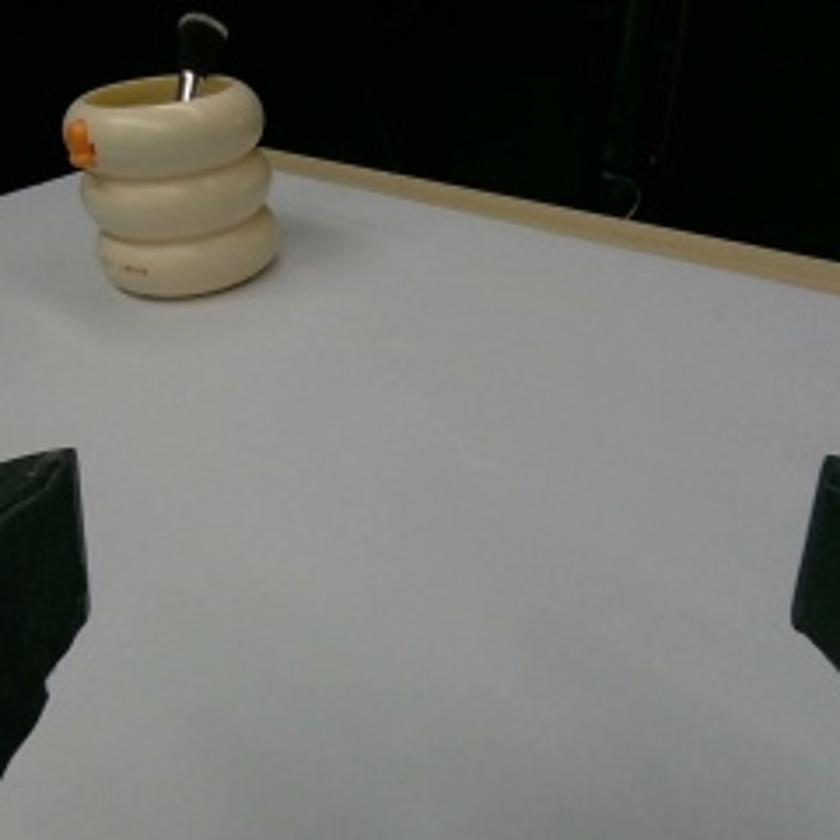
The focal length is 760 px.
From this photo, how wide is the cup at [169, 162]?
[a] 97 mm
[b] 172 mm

a

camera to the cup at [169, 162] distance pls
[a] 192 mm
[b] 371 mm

b

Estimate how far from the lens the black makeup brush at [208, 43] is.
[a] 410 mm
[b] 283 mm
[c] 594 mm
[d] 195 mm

a

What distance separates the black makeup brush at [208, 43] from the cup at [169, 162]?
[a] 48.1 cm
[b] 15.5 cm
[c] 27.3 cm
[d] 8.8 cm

d

